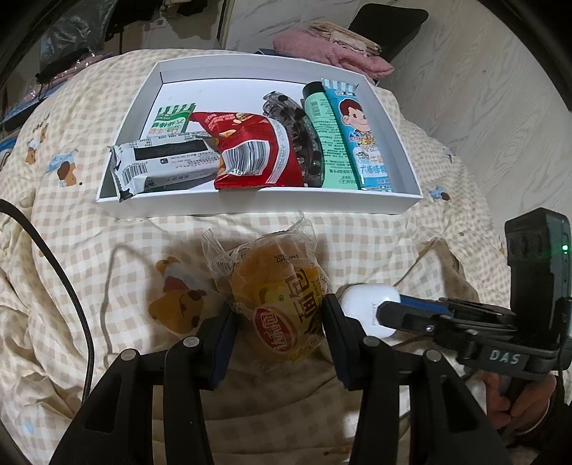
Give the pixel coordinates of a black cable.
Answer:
[60,275]

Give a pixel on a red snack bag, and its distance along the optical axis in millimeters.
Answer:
(250, 154), 122 millimeters

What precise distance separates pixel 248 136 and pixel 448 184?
437mm

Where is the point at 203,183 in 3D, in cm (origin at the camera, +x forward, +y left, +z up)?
(16.2, 6.1, 4.8)

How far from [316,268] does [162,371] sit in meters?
0.09

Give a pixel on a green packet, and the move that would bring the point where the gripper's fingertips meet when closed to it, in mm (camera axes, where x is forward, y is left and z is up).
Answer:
(172, 120), offset (43, 107, 158)

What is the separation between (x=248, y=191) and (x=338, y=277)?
0.10m

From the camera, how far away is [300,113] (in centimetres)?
17.3

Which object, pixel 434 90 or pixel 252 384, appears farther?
pixel 434 90

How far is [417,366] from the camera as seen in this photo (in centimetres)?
6.2

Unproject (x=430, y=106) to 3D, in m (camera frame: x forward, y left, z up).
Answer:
(0.529, -0.535, 0.491)

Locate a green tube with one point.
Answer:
(329, 136)

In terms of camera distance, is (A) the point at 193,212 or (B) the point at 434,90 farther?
(B) the point at 434,90

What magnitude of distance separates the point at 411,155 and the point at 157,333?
47.2 cm

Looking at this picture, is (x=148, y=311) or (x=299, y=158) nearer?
(x=148, y=311)

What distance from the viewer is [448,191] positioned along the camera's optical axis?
1.090 ft

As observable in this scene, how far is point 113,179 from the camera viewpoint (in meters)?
0.12

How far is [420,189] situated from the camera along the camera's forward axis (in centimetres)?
16.3

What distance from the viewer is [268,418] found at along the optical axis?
8.5cm

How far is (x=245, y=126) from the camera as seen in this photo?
0.13m

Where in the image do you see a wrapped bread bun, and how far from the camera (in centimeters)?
[277,304], 9.5 centimeters

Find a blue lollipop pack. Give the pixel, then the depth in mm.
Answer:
[361, 132], 177 mm

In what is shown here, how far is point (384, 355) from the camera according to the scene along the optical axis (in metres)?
0.07
